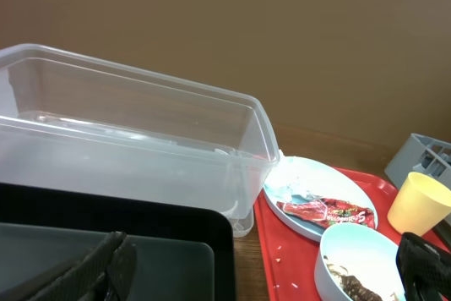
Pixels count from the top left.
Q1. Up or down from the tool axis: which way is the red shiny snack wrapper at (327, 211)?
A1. down

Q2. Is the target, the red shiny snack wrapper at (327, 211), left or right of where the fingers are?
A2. right

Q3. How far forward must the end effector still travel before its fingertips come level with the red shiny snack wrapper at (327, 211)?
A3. roughly 227 millimeters

